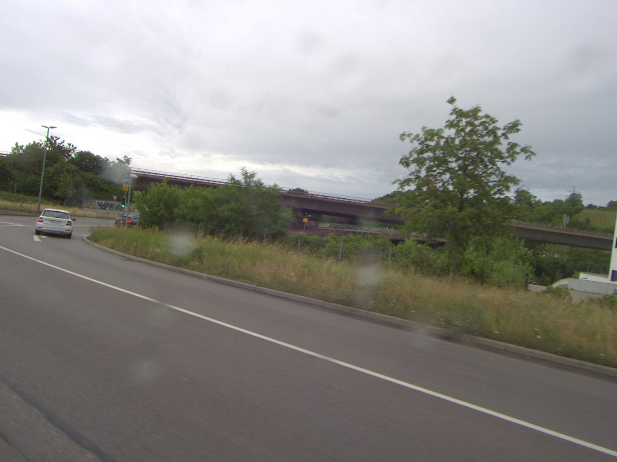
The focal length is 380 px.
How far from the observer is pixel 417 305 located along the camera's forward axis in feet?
29.7

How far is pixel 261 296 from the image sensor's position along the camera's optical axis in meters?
9.76

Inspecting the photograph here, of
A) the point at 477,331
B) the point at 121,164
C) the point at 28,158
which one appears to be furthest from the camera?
the point at 121,164

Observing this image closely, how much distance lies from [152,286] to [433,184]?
27.9ft

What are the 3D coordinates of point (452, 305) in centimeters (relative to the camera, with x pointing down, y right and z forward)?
(169, 336, 894)

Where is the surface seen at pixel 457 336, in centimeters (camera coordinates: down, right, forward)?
(203, 297, 763)

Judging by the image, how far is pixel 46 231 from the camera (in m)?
19.5

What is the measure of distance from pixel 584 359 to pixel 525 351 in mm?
894

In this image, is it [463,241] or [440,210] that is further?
[440,210]

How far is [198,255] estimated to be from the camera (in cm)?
1369

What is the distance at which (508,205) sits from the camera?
1061 centimetres

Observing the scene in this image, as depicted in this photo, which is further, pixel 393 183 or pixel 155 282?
pixel 393 183

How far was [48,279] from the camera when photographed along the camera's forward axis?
779 centimetres

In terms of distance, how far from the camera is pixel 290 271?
11.5m

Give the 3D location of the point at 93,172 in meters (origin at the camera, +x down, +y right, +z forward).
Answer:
(-10.18, -38.70, 67.65)

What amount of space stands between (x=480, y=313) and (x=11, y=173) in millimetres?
70003

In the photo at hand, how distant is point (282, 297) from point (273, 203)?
46.5 ft

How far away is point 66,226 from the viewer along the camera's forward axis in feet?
65.5

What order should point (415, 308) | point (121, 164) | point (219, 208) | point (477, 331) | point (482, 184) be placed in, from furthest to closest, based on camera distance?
point (121, 164) > point (219, 208) > point (482, 184) > point (415, 308) > point (477, 331)

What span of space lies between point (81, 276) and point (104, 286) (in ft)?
4.28

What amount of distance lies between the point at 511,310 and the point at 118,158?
76.0 meters

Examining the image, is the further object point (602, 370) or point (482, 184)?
point (482, 184)

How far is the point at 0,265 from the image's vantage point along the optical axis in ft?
28.1
